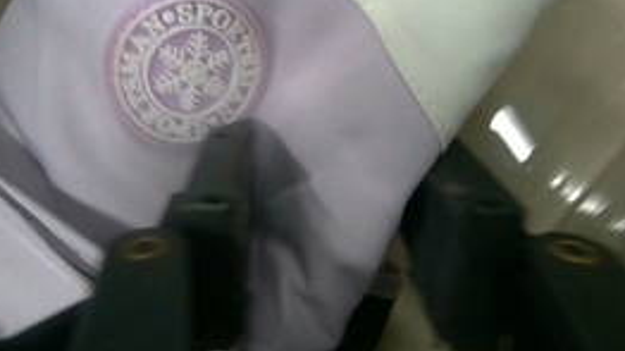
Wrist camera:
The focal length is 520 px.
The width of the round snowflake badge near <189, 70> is 2.7 cm.
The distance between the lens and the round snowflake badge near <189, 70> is 8.7 cm.
